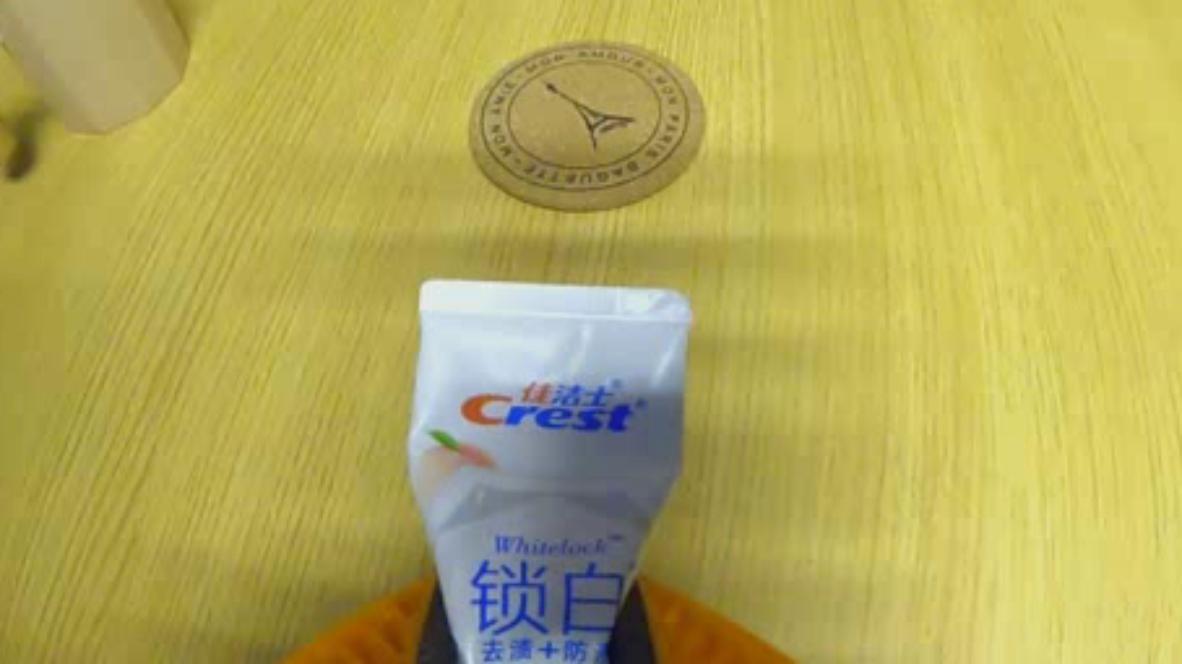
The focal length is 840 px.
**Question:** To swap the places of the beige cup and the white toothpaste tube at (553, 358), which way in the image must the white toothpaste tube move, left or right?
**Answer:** Left

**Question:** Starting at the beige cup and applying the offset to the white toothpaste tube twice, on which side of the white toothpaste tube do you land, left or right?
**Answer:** Right

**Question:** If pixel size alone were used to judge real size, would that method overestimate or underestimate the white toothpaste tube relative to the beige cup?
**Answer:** Overestimate

